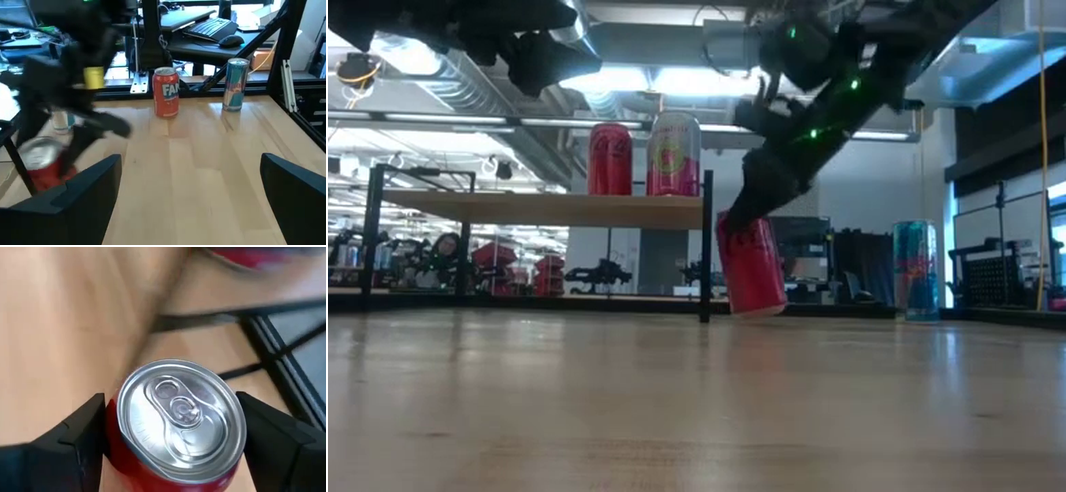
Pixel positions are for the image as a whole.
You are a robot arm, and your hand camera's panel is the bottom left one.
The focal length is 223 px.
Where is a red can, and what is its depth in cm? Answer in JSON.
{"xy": [177, 425], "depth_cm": 8.3}
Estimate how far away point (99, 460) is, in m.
0.094
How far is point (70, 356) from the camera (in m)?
0.221
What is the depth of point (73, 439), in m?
0.069
